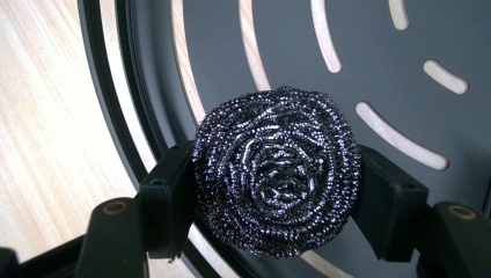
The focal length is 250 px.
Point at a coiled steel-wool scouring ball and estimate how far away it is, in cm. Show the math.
Position in the image: (277, 156)
Edges: (198, 190), (360, 156)
Apparent size = √((360 - 198)² + (190 - 156)²) = 166 px
Actual size ≈ 4.6 cm
Distance = focal length × actual size / apparent size = 250 × 4.6 / 166 = 6.9 cm
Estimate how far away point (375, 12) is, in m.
0.134
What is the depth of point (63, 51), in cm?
15.7
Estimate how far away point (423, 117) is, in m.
0.134
